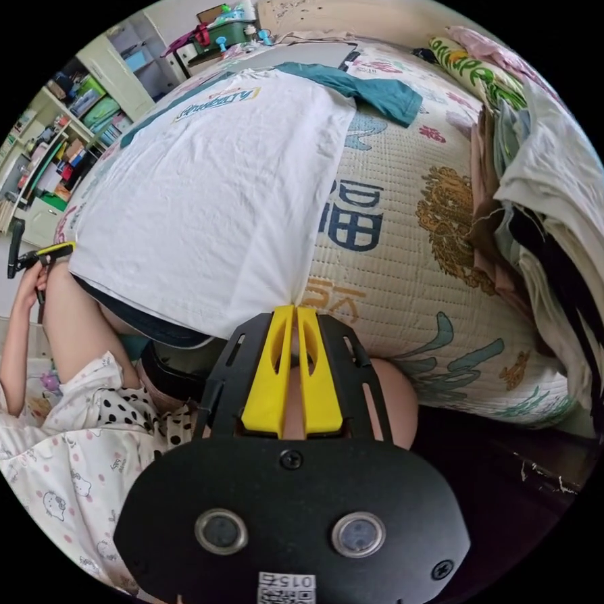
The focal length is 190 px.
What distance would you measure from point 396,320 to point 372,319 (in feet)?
0.082

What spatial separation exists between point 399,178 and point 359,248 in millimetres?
122

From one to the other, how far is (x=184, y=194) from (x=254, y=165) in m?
0.101

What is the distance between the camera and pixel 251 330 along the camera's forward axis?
97 millimetres

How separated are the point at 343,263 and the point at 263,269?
0.079m

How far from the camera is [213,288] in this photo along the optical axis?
17.7 cm

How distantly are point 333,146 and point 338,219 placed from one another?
0.125 meters

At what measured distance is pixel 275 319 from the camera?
0.108 m

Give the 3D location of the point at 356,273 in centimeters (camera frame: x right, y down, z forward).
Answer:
(5.3, -2.8, 18.3)

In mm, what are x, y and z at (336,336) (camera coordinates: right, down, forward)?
(18, 17, 95)

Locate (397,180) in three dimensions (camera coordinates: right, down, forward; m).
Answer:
(0.120, -0.153, 0.196)

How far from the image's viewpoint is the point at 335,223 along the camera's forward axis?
0.626 feet

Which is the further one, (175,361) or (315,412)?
(175,361)

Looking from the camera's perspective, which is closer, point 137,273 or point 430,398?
point 137,273

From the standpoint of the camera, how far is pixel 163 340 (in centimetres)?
17.7

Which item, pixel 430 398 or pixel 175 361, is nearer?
pixel 430 398

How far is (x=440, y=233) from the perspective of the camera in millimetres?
180

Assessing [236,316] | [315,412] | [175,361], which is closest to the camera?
[315,412]

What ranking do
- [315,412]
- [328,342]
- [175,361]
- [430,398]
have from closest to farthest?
[315,412] < [328,342] < [430,398] < [175,361]

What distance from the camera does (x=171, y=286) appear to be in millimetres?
179

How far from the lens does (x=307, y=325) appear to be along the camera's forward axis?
106 mm

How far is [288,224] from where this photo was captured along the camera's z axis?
18.9 cm

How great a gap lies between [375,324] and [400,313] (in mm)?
28
